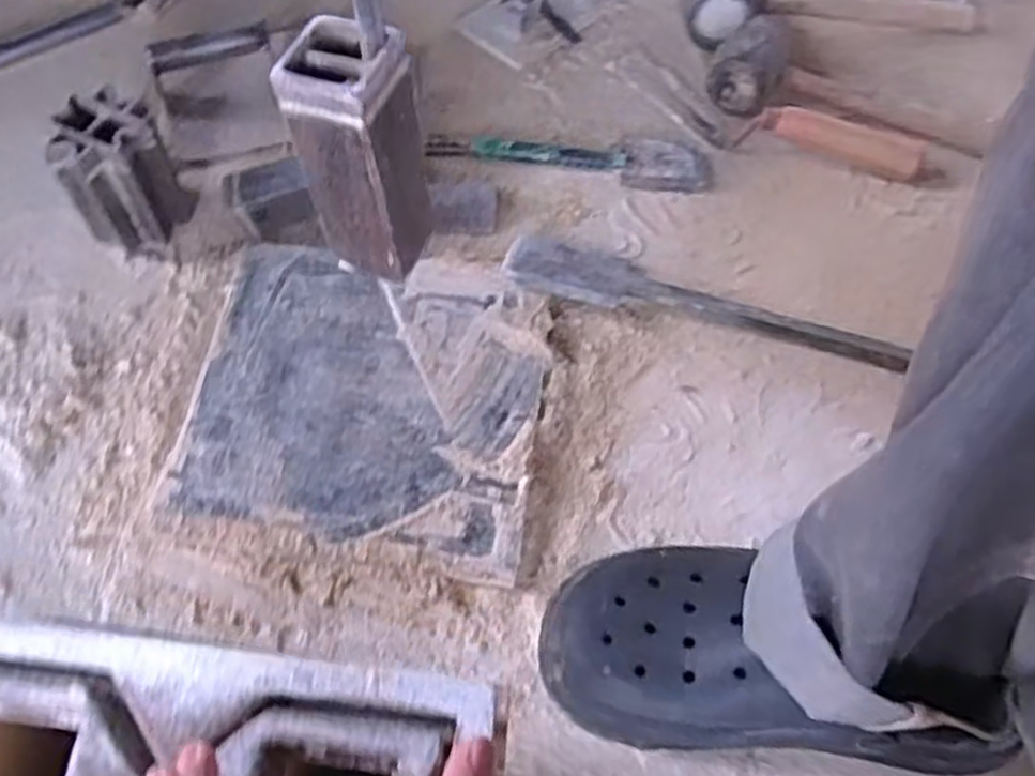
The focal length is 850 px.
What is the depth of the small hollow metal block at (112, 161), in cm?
67.5
